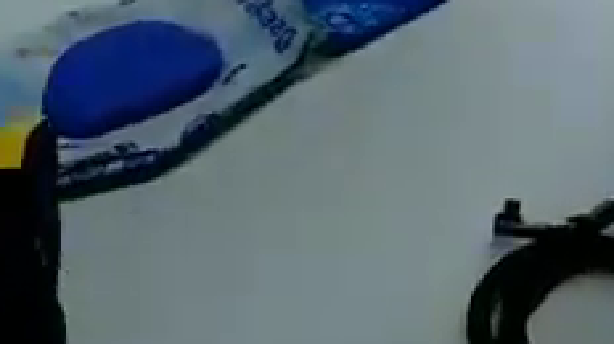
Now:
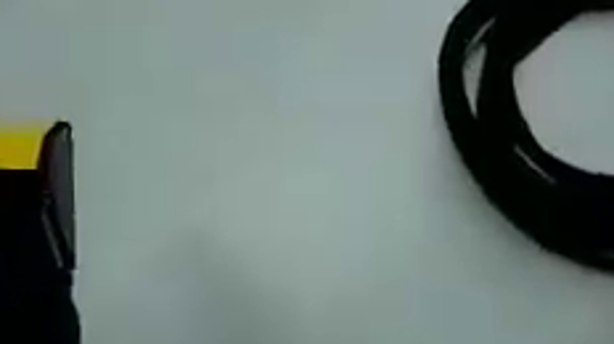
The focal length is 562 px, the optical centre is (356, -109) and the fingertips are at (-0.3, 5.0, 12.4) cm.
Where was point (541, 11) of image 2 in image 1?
[543, 274]
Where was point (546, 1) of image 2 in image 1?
[547, 266]
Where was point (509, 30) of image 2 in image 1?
[518, 290]
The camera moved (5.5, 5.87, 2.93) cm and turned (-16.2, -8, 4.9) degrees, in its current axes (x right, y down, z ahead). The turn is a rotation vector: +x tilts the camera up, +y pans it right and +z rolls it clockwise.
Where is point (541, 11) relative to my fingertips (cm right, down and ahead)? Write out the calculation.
Same point in image 1: (543, 274)
Lens distortion: too large to triangulate
Depth ~ 17.7 cm
Right of the camera ~ 6.2 cm
Down from the camera ~ 4.0 cm
Offset = (right, down, depth) - fingertips = (6.2, 4.0, 17.7) - (-0.3, 5.0, 12.4) = (6.5, -1.0, 5.3) cm
Between the fingers? no
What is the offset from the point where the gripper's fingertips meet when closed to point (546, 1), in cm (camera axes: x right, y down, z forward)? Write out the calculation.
Same point in image 1: (547, 266)
Lens distortion: too large to triangulate
Depth ~ 17.9 cm
Right of the camera ~ 6.4 cm
Down from the camera ~ 3.7 cm
Offset = (right, down, depth) - fingertips = (6.4, 3.7, 17.9) - (-0.3, 5.0, 12.4) = (6.7, -1.3, 5.5) cm
Between the fingers? no
